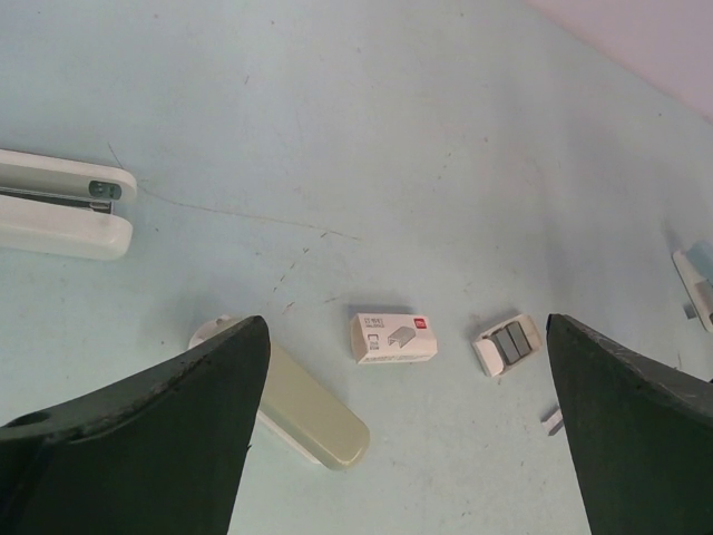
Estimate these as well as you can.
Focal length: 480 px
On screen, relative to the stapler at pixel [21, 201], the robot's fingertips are lower.
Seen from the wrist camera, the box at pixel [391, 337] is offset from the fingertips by 0.5 inches to the left.
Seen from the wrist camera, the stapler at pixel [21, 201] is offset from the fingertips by 7.2 inches to the left.
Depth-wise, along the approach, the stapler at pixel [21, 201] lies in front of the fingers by 3.4 inches.
